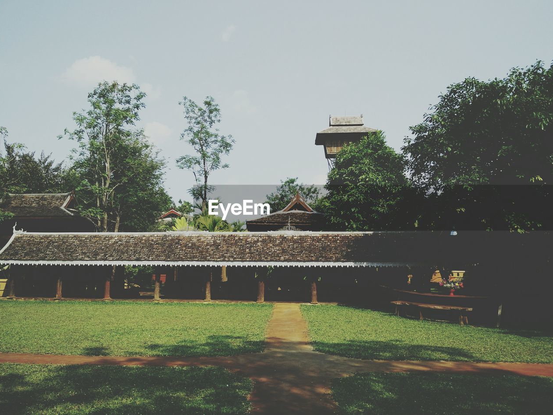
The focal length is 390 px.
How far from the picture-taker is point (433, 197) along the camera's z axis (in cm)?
1838

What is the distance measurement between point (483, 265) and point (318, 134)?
127 ft

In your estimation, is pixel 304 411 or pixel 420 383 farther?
pixel 420 383

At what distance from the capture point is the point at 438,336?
13.4 m

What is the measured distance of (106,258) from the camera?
23.9 metres

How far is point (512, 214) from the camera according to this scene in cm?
1541

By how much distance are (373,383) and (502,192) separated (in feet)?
39.0

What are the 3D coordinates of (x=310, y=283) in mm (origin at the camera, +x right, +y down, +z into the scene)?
(2160, 4793, 24449)

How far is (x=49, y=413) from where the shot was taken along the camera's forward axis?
6.48 m

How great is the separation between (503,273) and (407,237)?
6673mm

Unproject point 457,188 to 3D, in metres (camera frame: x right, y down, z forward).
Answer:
(8.06, -0.85, 17.13)

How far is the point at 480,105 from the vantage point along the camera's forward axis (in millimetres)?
18468

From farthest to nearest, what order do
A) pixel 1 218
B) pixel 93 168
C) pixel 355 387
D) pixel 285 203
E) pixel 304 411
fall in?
1. pixel 285 203
2. pixel 93 168
3. pixel 1 218
4. pixel 355 387
5. pixel 304 411

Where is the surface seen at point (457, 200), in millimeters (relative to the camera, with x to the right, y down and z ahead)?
(7978, -288, 17002)

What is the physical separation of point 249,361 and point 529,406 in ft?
19.9

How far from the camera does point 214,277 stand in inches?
1064

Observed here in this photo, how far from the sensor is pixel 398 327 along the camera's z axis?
50.0ft

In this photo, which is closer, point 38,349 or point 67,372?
point 67,372

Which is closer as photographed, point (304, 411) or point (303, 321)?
point (304, 411)

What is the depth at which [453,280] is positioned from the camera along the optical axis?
20.7 m

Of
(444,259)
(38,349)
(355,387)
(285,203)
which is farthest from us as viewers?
(285,203)

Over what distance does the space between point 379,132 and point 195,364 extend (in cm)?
3272

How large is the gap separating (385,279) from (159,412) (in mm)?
19428
